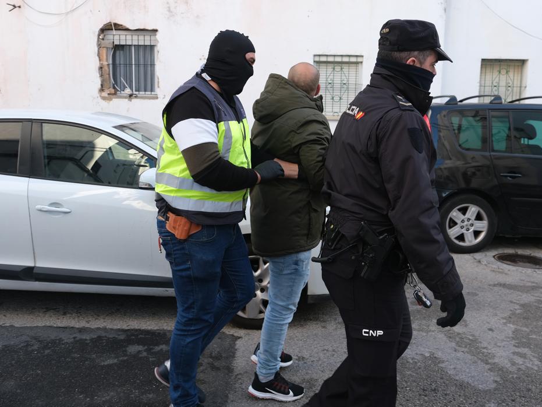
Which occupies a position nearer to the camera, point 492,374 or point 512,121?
point 492,374

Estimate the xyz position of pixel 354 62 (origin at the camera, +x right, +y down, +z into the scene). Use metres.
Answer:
(1.38, -2.33, 10.06)

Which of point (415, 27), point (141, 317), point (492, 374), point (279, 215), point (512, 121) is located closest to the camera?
point (415, 27)

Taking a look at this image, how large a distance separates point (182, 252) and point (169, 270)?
1395 mm

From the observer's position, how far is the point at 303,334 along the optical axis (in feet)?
14.0

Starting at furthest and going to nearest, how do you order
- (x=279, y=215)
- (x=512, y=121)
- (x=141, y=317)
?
(x=512, y=121) > (x=141, y=317) > (x=279, y=215)

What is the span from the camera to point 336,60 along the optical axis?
1007 cm

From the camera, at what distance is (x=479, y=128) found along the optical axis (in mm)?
6498

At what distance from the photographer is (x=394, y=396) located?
2557 millimetres

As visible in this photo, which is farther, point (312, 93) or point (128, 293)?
point (128, 293)

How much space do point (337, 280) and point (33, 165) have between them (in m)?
2.71

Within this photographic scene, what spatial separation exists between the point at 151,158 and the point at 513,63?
8345 millimetres

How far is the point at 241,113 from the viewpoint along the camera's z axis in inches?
118

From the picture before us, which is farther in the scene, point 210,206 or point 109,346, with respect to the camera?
point 109,346

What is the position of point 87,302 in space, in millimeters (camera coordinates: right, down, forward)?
(-1454, 787, 4837)

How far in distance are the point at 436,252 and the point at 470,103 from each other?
193 inches

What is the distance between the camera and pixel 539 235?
6421 mm

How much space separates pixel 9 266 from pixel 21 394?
120 cm

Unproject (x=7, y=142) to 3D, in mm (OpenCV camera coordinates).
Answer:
(-1888, -437, 4385)

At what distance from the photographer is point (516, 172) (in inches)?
249

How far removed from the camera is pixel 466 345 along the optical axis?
4.11 meters

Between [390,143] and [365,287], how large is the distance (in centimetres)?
60

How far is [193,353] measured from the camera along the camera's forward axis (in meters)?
2.91
